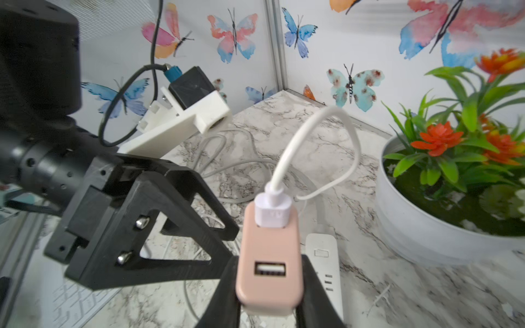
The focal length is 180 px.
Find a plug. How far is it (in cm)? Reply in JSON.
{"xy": [272, 202], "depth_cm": 7.3}
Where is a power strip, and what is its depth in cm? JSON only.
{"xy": [321, 244], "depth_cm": 24.2}
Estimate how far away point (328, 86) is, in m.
0.505
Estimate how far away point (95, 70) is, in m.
0.421
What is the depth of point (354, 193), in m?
0.311
